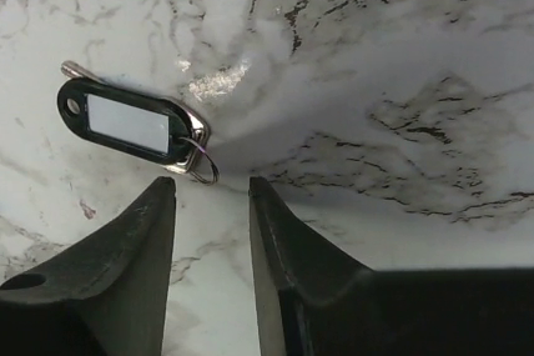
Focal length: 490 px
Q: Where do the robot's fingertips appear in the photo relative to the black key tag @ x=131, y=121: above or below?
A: below
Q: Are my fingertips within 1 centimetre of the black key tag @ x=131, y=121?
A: no
